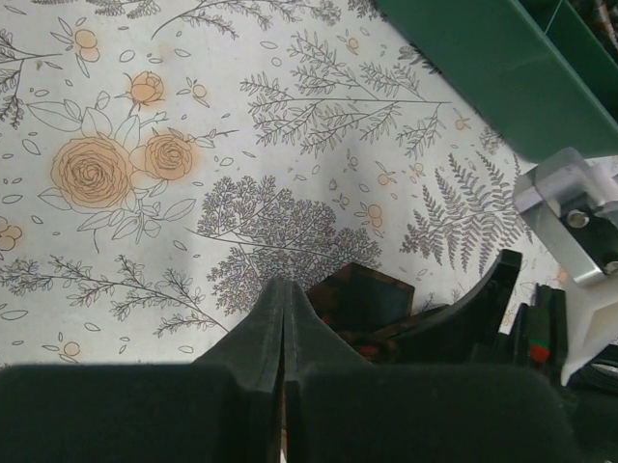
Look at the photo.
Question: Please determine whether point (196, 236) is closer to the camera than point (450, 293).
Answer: Yep

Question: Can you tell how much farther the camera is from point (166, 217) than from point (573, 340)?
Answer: 9.0 cm

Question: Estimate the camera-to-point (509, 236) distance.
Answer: 35.0 cm

